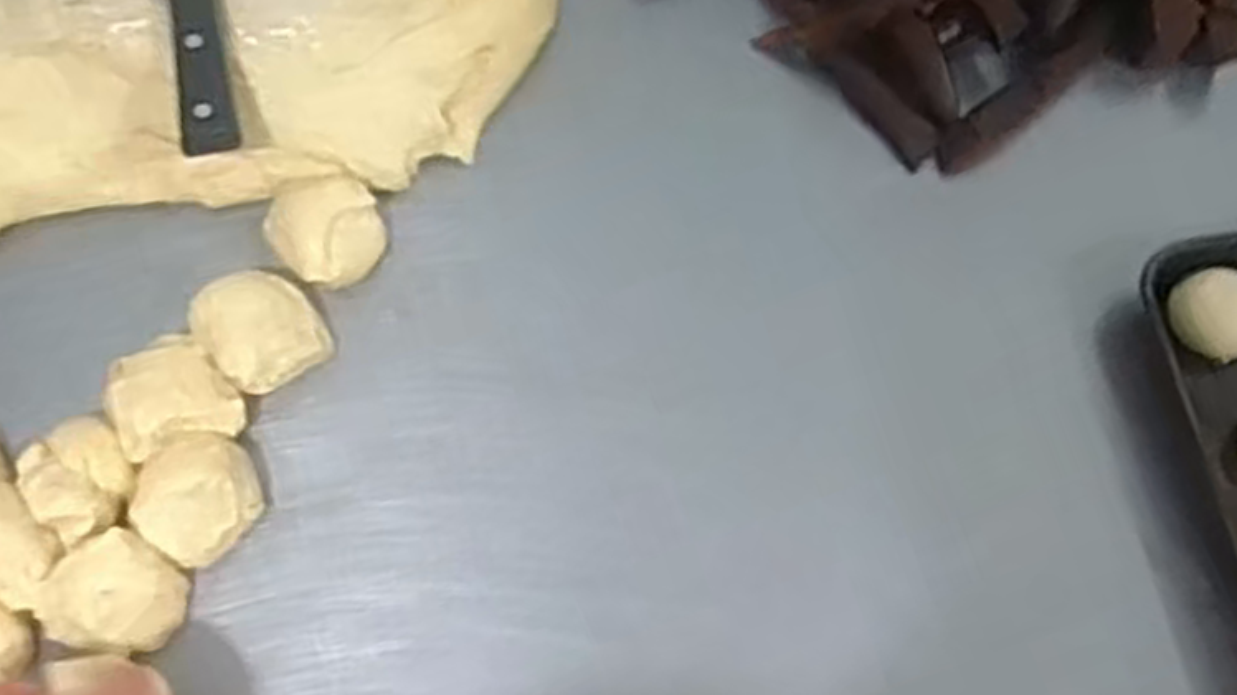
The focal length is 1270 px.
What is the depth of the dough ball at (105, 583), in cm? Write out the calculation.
Edge pixels: (40, 590), (191, 590)
Physical size ≈ 6.9 cm
Apparent size = 191 - 40 = 151 px
Depth = focal length × physical size / apparent size = 1270 × 6.9 / 151 = 58.0 cm
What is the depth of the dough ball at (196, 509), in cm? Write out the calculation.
Edge pixels: (244, 445), (146, 542)
Physical size ≈ 6.5 cm
Apparent size = √((244 - 146)² + (542 - 445)²) = 138 px
Depth = focal length × physical size / apparent size = 1270 × 6.5 / 138 = 59.8 cm
